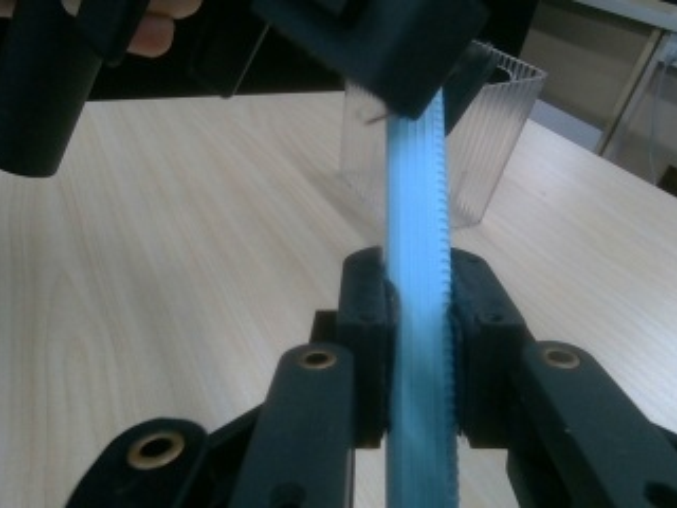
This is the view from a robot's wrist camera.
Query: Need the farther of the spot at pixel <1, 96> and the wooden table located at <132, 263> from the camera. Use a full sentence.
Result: Looking at the spot at pixel <1, 96> and the wooden table located at <132, 263>, the one further back is the wooden table located at <132, 263>.
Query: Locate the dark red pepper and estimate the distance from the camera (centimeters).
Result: I don't see any dark red pepper in this image.
